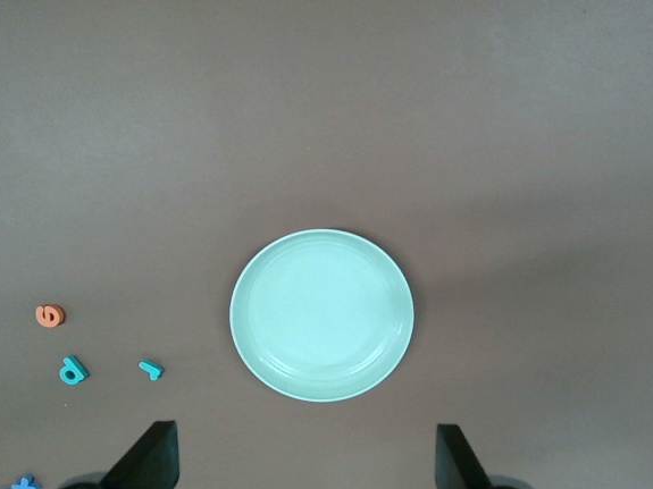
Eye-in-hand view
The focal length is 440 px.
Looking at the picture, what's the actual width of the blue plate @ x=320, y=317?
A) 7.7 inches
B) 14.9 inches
A
